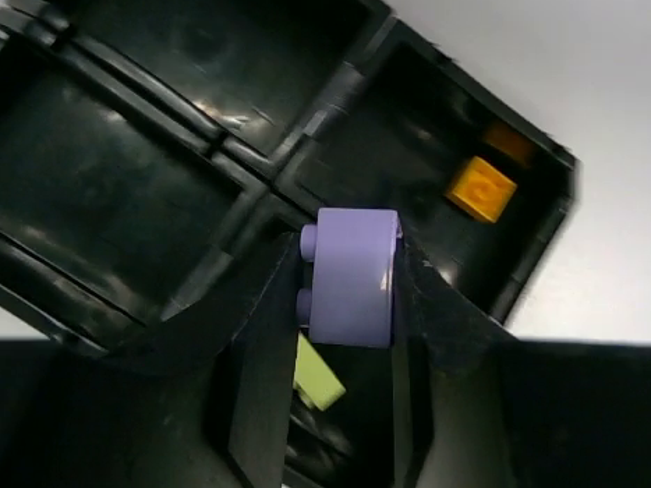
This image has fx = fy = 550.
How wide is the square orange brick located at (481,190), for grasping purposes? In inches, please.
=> 1.5
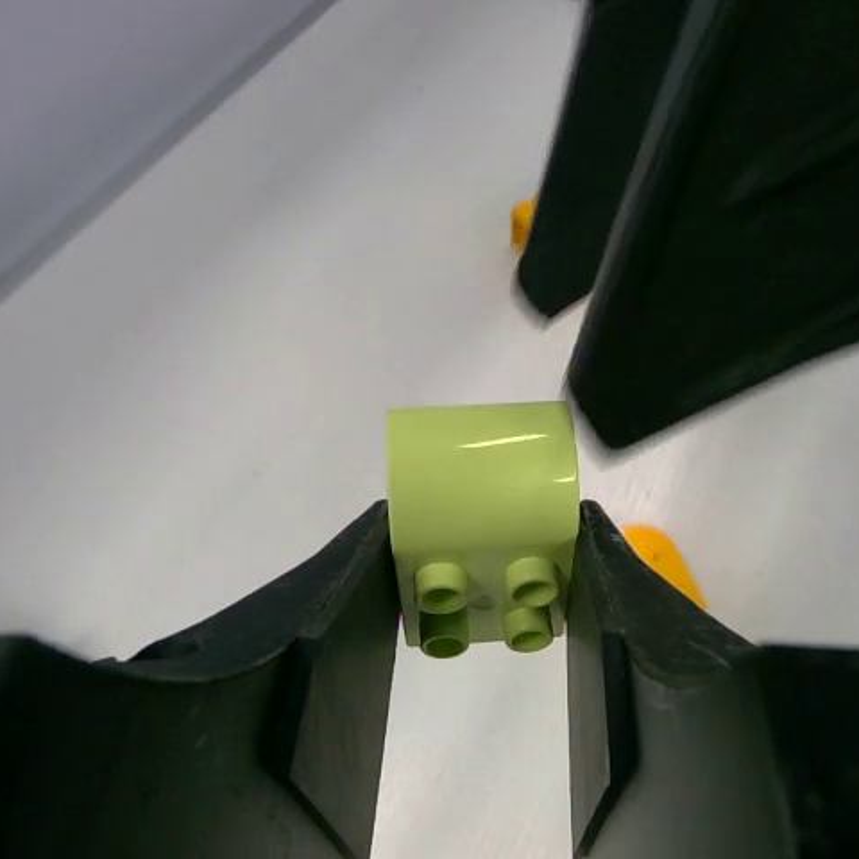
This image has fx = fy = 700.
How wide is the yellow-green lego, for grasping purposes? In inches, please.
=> 1.2
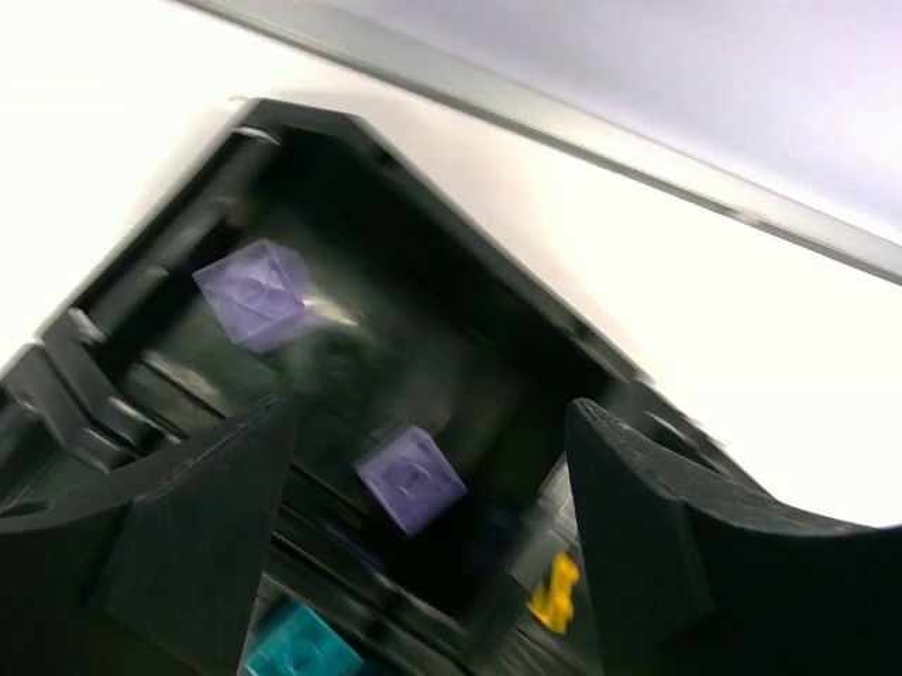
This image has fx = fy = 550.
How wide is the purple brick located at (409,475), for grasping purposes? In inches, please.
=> 1.3
